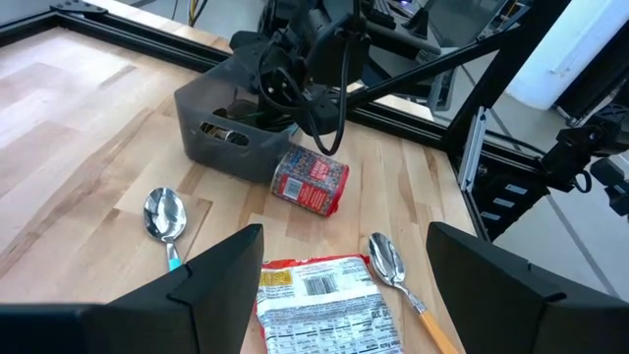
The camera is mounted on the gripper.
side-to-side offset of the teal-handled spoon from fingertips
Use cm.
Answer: That's 16.1 centimeters left.
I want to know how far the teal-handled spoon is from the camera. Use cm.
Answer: 31.1 centimeters from the camera.
